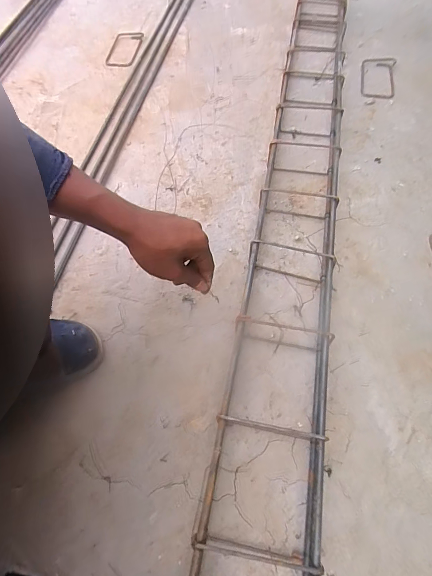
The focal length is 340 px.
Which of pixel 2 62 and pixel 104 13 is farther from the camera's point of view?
pixel 104 13

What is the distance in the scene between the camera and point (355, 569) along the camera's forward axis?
42.2 cm

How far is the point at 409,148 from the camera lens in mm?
780

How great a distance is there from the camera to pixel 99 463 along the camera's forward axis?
48.8cm

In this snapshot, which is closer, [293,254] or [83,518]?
[83,518]

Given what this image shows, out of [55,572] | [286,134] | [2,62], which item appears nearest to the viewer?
[55,572]

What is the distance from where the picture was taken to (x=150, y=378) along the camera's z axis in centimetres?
54.5

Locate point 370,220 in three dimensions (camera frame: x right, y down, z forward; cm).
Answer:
(31.2, -13.6, 68.2)

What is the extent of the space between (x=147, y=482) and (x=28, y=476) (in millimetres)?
168

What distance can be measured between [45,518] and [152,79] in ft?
3.290

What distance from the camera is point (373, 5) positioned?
1117 millimetres

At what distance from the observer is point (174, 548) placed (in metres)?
0.438

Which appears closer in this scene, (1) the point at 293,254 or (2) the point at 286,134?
(1) the point at 293,254

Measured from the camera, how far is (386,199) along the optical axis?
2.320 feet

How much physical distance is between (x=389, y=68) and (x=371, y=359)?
84.0cm

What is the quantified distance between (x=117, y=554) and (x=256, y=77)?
1082 millimetres

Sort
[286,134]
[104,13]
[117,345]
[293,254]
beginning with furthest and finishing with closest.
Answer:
[104,13], [286,134], [293,254], [117,345]

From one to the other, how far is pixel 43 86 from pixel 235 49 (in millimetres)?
566

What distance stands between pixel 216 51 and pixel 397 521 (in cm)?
116.7

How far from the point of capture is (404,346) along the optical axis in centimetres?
55.1

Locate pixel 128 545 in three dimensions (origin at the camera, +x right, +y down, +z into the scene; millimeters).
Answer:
(-112, 328, 443)

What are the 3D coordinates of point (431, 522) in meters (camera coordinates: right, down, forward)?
(0.274, 0.299, 0.440)

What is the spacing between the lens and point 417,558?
0.424 meters
